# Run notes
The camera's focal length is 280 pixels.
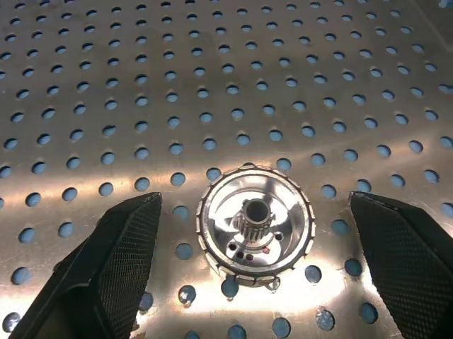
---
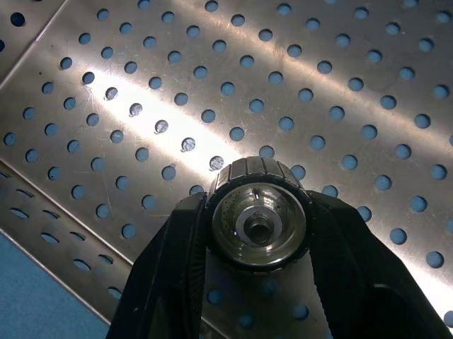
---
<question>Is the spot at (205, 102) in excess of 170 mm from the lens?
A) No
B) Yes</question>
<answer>A</answer>
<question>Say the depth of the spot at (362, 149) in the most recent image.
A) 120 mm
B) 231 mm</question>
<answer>A</answer>
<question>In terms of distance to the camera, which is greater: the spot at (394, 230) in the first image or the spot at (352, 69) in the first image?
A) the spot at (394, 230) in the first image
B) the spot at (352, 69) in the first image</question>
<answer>B</answer>
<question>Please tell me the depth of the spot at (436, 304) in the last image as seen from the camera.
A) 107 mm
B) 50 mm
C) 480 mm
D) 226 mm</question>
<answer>A</answer>
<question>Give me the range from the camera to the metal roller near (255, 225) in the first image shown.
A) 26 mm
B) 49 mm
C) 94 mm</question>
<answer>C</answer>
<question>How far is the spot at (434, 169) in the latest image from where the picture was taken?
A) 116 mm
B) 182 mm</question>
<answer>A</answer>
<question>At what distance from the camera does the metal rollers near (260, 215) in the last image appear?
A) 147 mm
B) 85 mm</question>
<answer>B</answer>
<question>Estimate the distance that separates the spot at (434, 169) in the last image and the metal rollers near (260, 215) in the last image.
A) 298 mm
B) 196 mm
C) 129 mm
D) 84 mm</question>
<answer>D</answer>
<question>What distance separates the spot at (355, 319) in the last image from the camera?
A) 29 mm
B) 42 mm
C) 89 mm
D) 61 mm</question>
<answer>D</answer>
